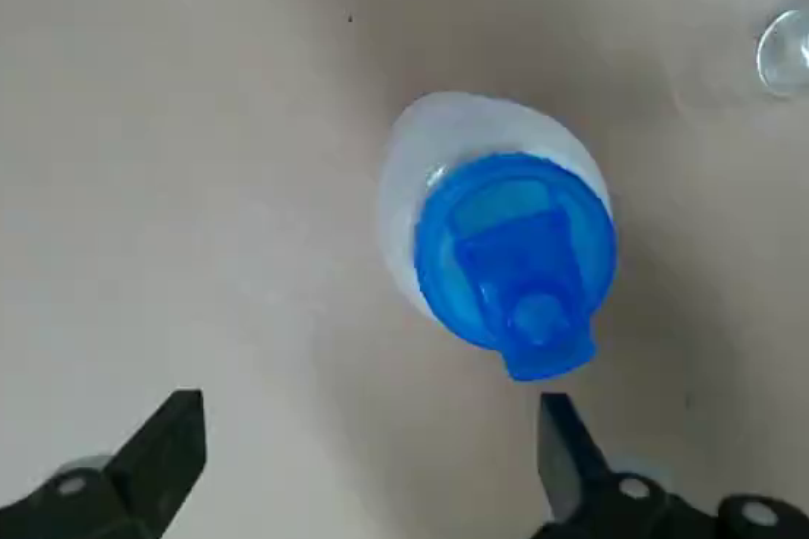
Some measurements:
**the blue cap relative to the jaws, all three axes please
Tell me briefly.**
Shift 4.0 cm right, 4.5 cm up and 1.5 cm forward.

